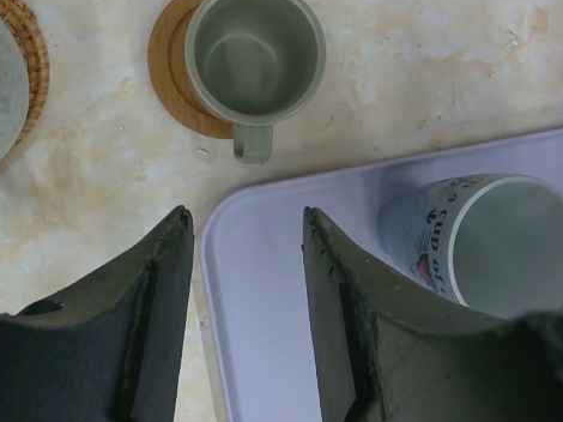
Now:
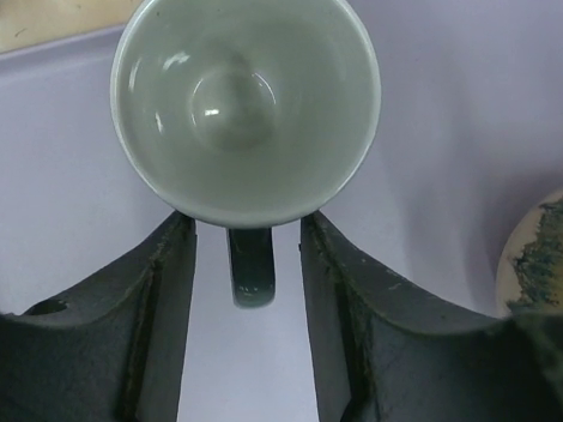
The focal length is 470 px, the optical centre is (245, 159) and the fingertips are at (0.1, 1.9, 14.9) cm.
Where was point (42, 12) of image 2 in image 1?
[280, 149]
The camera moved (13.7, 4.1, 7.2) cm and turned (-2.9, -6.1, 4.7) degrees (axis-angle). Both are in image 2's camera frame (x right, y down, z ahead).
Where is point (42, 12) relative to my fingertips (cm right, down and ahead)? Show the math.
In image 1: (280, 149)
Lens distortion: small
With the camera's turn undone = (280, 149) rotated by (2.9, 6.1, -4.7) degrees = (329, 120)
Shift in x = 329 − 42 = 287 px
Pixels from centre = 329 − 245 = 84 px
Depth = (focal length × move right − pixels from centre × move ahead) ÷ shift = (470 × 13.7 − 84 × 7.2) ÷ 287 = (6439 − 604.8) ÷ 287 = 5834.2 ÷ 287 = 20.3 cm
Right of the camera = (x − centre x) × depth ÷ focal length = (42 − 245) × 20.3 ÷ 470 = -8.8 cm
Down from the camera = (y − centre y) × depth ÷ focal length = (12 − 159) × 20.3 ÷ 470 = -6.3 cm
From the fingertips = (right, down, depth) − fingertips = (-8.8, -6.3, 20.3) − (0.1, 1.9, 14.9) = (-8.9, -8.2, 5.4) cm
Between the fingers? no
